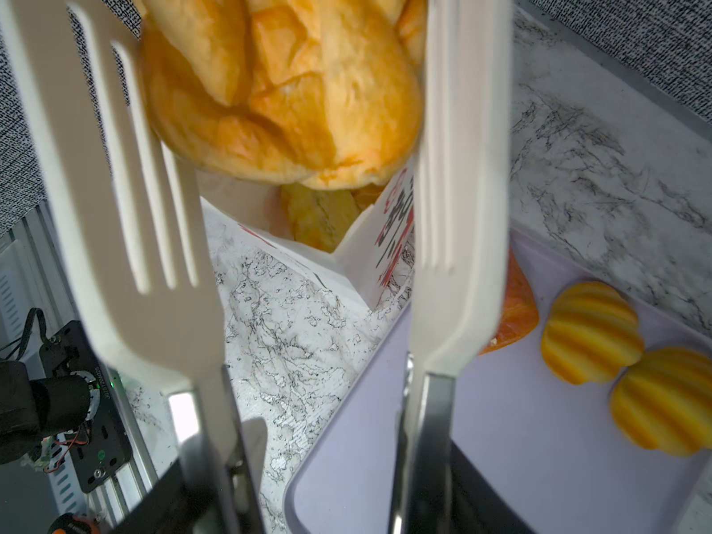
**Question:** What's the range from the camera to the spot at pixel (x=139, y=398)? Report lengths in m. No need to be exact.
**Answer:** about 0.36 meters

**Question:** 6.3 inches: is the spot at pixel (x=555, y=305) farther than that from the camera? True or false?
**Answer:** true

